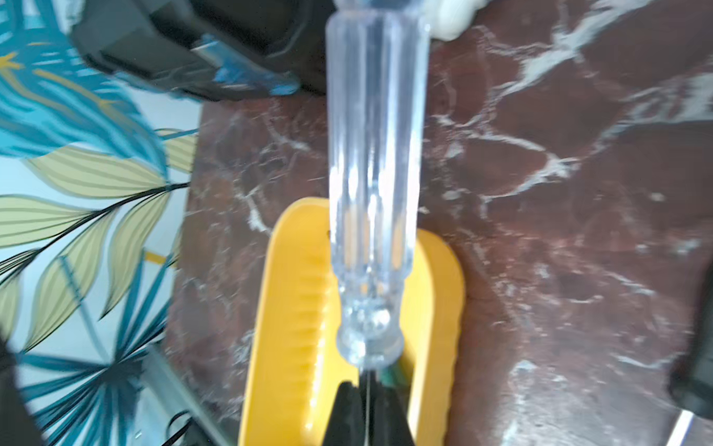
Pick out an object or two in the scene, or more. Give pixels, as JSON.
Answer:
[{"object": "clear plastic-handled screwdriver", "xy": [377, 139]}]

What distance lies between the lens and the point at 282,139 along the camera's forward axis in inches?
16.65

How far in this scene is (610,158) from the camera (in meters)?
0.192

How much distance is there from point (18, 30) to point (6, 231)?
25.5cm

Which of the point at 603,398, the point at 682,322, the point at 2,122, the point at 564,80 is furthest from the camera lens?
the point at 2,122

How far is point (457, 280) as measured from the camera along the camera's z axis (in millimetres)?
225

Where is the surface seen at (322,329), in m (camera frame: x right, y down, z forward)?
(-0.031, 0.092, 0.339)

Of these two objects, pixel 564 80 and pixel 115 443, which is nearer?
pixel 564 80

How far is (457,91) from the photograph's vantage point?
262 mm

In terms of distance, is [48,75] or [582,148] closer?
[582,148]

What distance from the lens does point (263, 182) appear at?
17.58 inches

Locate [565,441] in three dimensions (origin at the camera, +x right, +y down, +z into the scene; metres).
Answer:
(0.120, 0.116, 0.201)

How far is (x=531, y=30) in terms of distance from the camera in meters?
0.226

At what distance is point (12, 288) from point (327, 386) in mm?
505

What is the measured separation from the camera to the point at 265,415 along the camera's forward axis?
1.042 ft

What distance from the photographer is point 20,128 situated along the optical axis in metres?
0.505

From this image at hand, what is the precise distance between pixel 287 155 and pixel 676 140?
0.346 meters

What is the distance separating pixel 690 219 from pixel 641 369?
7.6 centimetres
